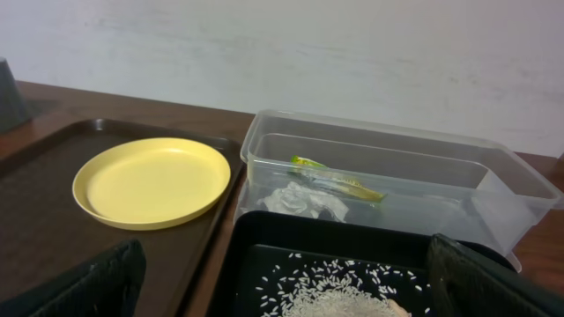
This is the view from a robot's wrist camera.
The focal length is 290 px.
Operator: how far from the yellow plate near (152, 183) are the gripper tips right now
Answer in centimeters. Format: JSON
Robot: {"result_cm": 32.7}
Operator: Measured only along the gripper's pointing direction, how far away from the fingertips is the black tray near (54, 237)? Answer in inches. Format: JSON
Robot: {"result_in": 6.2}
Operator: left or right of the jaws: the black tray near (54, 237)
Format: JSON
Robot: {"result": "left"}
